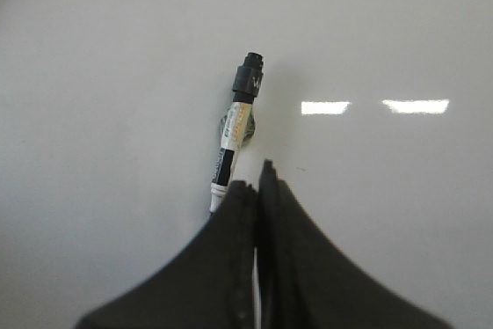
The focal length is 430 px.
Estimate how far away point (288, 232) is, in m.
0.089
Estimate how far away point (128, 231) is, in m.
0.363
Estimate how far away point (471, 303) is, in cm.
34.2
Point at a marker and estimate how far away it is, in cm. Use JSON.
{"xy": [246, 85], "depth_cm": 34.3}
